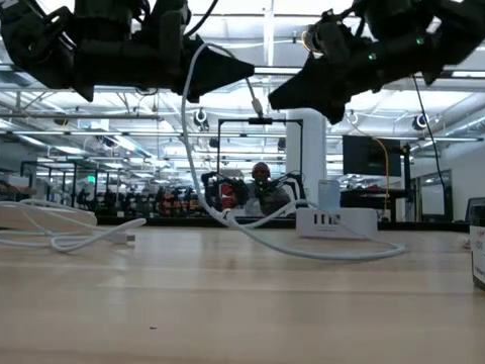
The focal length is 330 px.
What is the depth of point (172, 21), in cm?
32.1
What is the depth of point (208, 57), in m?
0.400
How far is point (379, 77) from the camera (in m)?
0.406
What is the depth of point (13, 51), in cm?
37.3
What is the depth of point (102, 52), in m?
0.383
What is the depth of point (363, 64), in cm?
40.7
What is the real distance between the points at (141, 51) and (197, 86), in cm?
7.4
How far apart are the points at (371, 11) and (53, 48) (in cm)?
39.1
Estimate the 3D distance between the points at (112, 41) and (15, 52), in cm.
10.6
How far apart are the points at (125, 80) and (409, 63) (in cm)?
34.8
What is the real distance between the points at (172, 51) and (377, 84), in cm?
26.1
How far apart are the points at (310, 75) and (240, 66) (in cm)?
8.9
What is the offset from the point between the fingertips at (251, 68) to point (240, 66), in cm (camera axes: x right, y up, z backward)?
-1.2, -0.1, 0.9
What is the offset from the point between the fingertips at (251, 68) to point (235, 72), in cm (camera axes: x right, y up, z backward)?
-1.9, -0.9, 1.0
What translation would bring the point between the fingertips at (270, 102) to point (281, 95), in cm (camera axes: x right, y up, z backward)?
1.3, 0.4, 2.2
